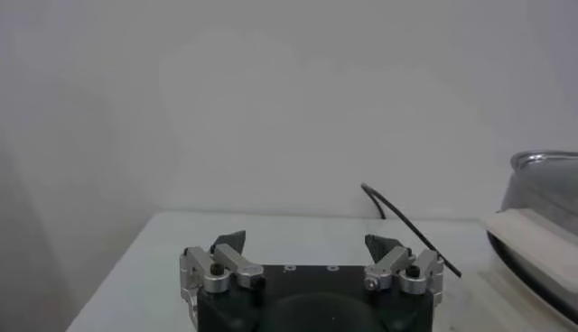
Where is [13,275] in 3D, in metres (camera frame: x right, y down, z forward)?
(-0.541, 0.212, 0.576)

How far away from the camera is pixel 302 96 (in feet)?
1.680

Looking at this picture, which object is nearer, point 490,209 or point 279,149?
point 279,149

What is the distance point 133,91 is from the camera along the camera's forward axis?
0.487m

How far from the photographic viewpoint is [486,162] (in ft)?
1.931

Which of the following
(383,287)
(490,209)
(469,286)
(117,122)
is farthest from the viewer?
(490,209)

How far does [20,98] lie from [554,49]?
0.900m

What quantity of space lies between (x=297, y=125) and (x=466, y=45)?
1.038 ft

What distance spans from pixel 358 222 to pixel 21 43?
633mm

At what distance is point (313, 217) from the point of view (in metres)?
0.584

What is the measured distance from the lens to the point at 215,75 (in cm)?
48.9

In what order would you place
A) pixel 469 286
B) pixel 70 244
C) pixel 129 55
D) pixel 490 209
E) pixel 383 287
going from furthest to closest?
pixel 490 209 → pixel 70 244 → pixel 129 55 → pixel 469 286 → pixel 383 287

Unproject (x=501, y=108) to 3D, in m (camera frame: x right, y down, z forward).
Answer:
(0.393, -0.109, 0.547)

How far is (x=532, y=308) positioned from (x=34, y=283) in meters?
0.790

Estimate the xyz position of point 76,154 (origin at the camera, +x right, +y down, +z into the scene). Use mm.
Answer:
(-373, -22, 512)

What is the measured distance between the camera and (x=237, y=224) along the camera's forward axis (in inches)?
21.18

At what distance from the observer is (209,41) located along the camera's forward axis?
469 mm

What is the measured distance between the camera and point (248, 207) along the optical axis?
57.7cm

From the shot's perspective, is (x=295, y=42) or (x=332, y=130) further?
(x=332, y=130)

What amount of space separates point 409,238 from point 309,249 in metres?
0.198

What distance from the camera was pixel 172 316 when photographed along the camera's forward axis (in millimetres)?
338

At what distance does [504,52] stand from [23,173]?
86.1 centimetres

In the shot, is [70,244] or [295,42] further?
[70,244]
